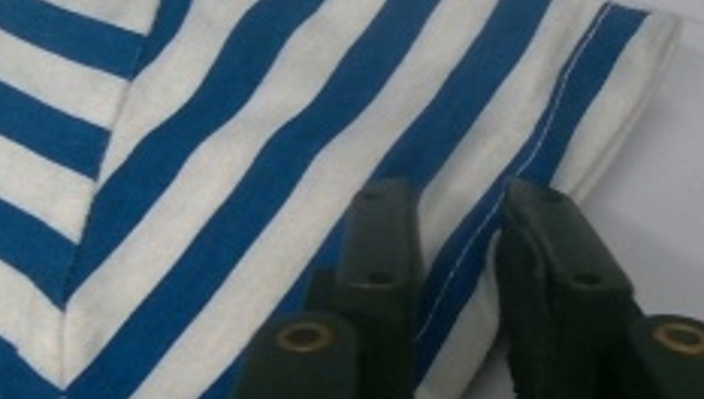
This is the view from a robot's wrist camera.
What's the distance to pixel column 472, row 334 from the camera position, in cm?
10.0
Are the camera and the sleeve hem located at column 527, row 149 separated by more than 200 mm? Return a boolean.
false
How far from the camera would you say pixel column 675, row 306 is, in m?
0.103
